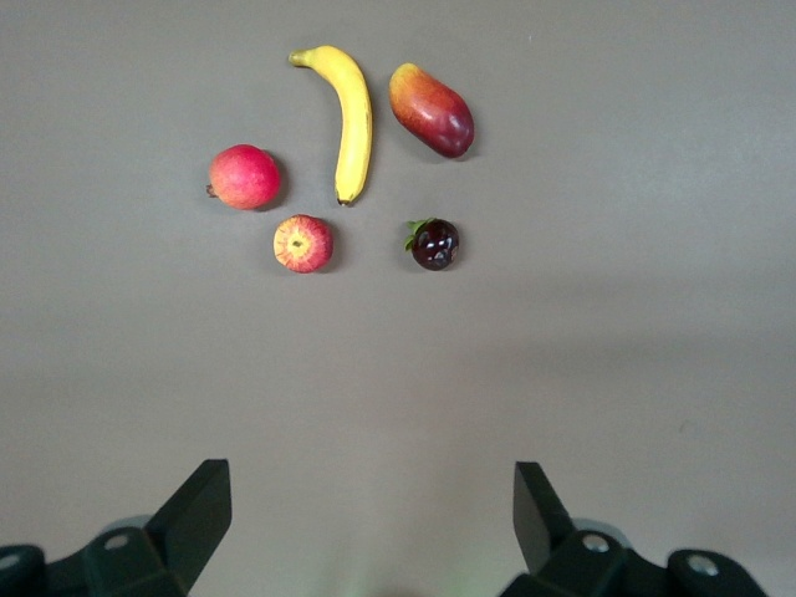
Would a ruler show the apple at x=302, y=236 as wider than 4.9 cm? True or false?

True.

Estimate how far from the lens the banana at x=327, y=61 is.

Around 55.1 cm.

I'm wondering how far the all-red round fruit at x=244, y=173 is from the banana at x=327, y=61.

Around 16.1 cm.

